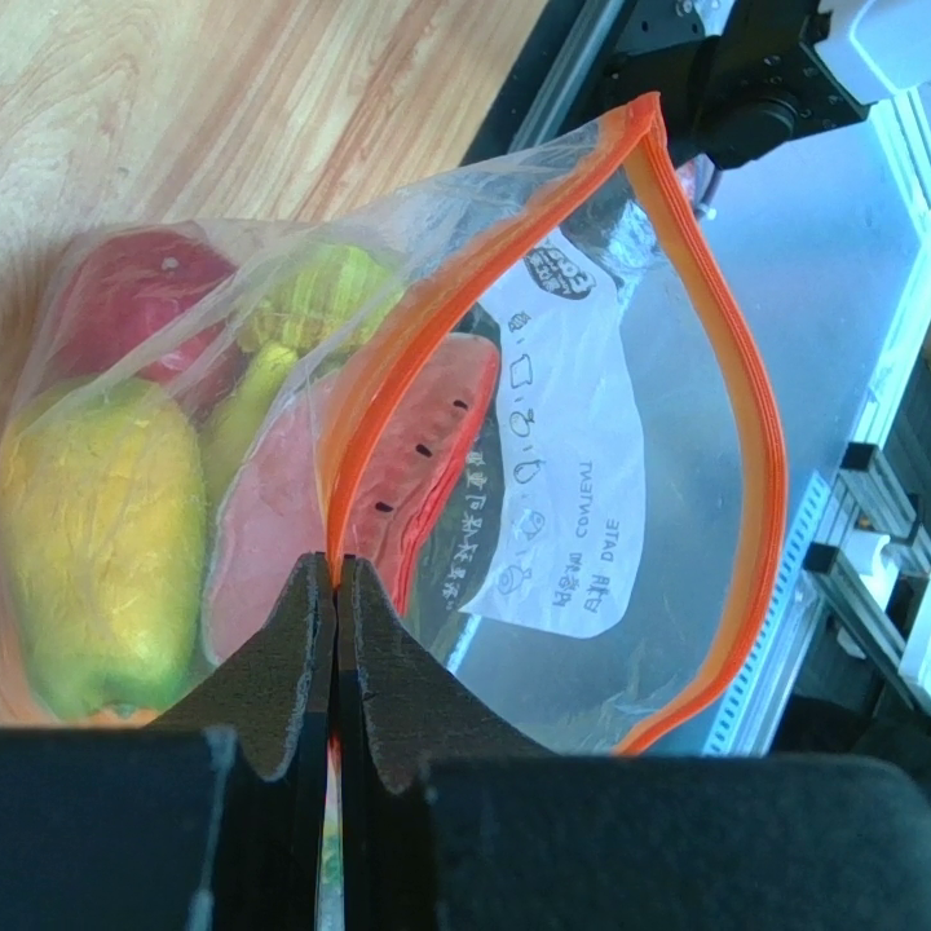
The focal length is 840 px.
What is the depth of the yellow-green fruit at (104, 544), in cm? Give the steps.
Real size ~ 8.7 cm
Opposite edges: (89, 399), (121, 705)
Size in pixels = sqrt((121 - 89)**2 + (705 - 399)**2) = 308 px
Depth = focal length * real size / size in pixels = 840 * 8.7 / 308 = 23.7 cm
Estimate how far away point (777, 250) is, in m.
0.67
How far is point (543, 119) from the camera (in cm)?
48.4
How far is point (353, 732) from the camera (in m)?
0.08
